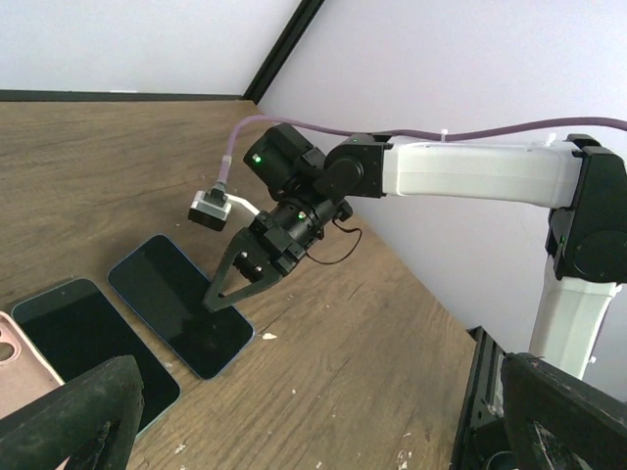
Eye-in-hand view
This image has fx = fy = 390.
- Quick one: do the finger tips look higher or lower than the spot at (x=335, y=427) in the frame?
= higher
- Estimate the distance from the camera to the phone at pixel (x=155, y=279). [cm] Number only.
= 40.1
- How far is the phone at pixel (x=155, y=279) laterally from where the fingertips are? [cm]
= 17.1 to the left
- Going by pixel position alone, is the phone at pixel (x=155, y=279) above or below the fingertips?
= above
